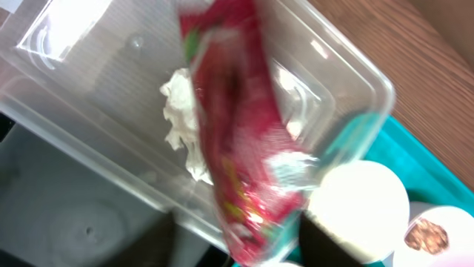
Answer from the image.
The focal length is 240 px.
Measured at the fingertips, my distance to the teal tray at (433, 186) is 35.5 cm.
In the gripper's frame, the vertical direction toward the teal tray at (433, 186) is down.
